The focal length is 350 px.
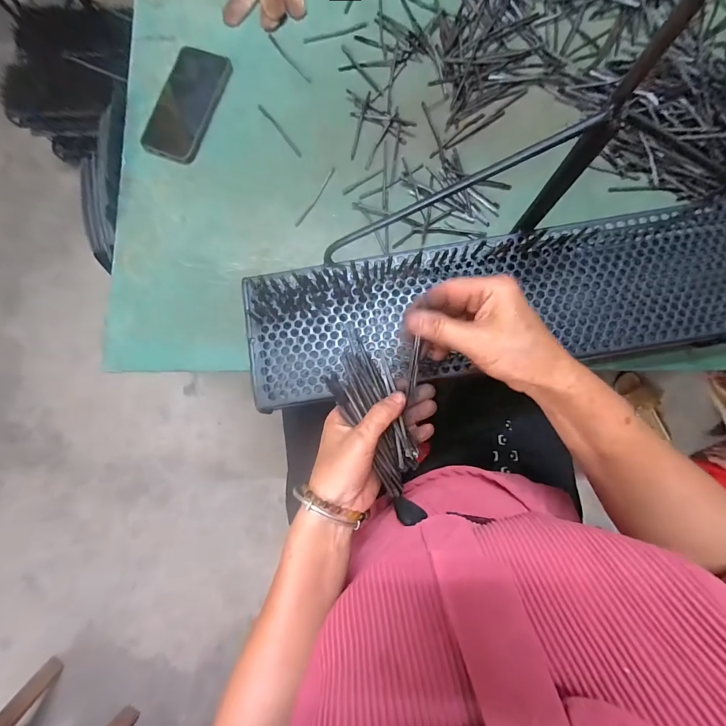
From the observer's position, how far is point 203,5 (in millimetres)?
527

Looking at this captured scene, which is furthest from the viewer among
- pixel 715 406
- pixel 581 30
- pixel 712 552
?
pixel 715 406

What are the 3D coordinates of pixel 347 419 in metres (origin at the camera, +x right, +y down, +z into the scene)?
(-0.014, 0.050, 0.312)

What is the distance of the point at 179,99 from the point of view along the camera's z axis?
19.62 inches

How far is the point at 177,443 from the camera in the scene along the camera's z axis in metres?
1.110

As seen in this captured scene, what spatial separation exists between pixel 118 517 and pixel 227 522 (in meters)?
0.327

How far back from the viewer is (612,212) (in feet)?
1.491

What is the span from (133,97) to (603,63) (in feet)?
2.171

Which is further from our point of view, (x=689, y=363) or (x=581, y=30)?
(x=581, y=30)

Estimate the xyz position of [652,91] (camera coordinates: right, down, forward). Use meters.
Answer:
(0.379, -0.356, 0.462)

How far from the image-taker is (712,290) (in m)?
0.359

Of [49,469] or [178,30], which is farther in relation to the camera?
[49,469]

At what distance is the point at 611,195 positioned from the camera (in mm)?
473

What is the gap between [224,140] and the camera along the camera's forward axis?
19.50 inches

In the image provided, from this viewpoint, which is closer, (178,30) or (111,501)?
(178,30)

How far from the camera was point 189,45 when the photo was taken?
52.1cm

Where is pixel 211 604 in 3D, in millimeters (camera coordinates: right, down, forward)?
(-451, 719, 1048)

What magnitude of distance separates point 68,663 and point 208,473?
0.659m

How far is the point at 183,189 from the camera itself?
19.32 inches

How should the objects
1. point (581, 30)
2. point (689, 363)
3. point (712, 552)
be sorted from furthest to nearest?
point (581, 30) → point (689, 363) → point (712, 552)

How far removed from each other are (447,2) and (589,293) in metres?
0.485

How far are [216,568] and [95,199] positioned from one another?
3.349 ft

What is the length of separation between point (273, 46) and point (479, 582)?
27.25 inches
